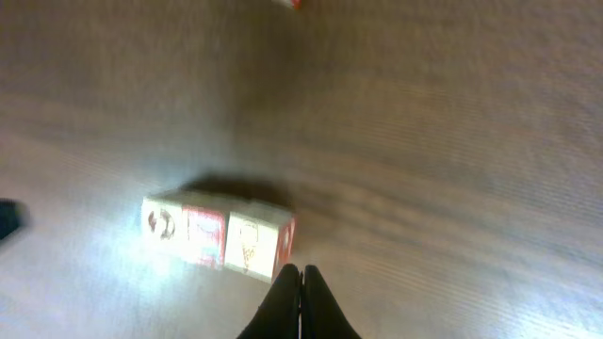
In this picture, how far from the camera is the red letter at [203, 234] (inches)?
7.0 in from the camera.
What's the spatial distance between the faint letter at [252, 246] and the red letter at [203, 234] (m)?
About 0.032 m, straight-line.
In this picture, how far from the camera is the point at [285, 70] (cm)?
It's 17.8 cm away.
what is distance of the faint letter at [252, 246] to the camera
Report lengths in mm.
It's about 168 mm away.
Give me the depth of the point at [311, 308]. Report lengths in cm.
6.5 cm.
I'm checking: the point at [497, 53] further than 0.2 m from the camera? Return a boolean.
False
